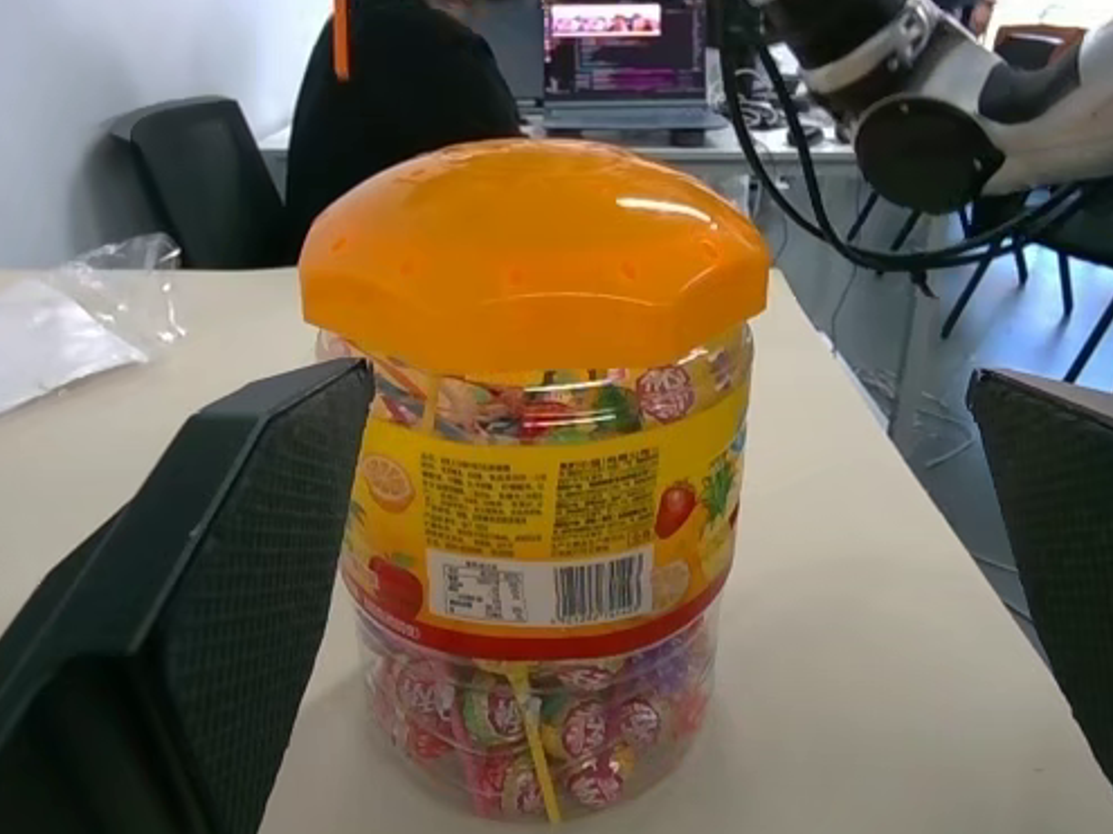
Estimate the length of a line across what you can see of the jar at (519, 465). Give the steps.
Physical span ≈ 21.3 cm
Edge pixels: (494, 815), (544, 142)
Span in pixels = √((544 - 494)² + (815 - 142)²) = 675 px
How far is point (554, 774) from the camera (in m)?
0.273
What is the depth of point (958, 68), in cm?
39.3
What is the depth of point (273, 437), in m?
0.074
